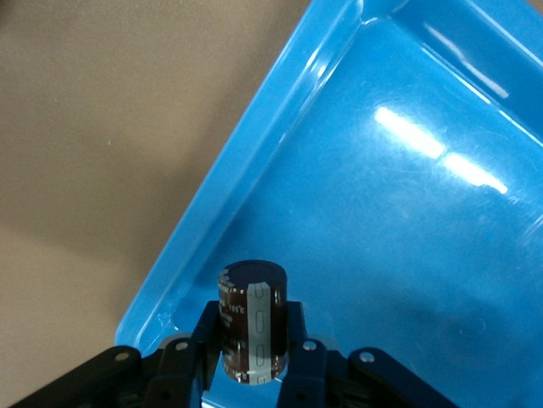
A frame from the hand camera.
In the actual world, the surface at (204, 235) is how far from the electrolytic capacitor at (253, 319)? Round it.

around 5 cm

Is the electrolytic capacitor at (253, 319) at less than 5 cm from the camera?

no

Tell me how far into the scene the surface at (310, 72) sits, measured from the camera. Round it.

around 13 cm

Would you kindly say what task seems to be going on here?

The gripper seems to be picking up a capacitor from a blue tray or placing it there.

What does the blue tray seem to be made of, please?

Shiny plastic

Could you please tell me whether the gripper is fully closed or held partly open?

Partly open, around an object

